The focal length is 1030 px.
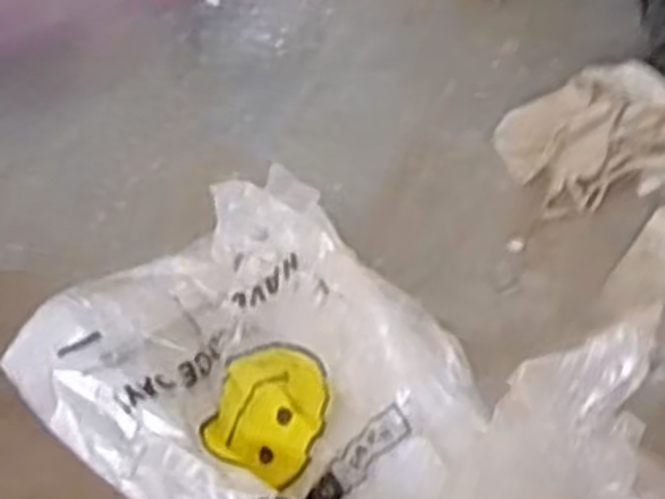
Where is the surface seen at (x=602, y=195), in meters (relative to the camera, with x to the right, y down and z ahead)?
(0.448, -0.086, 1.731)

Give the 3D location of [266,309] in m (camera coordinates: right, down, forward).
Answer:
(-0.040, 0.038, 0.634)

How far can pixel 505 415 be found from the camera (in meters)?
0.470

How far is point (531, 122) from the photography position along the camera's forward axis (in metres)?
1.755

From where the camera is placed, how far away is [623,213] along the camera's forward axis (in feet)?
5.631

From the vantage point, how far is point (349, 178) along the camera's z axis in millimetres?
1778

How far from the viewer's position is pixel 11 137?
1.806 meters

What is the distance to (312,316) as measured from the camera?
0.622 metres

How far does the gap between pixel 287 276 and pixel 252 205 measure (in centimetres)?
6.1

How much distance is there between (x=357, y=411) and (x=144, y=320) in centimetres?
16.5

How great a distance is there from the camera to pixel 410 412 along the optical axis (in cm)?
58.2

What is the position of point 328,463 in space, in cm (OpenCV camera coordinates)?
(-0.2, 12.1, 57.4)

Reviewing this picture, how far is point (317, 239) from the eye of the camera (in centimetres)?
63.2

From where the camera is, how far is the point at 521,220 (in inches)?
68.02

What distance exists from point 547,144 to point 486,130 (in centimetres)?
11.5

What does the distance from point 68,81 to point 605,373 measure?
60.25 inches

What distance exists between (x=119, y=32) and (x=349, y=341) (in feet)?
4.584
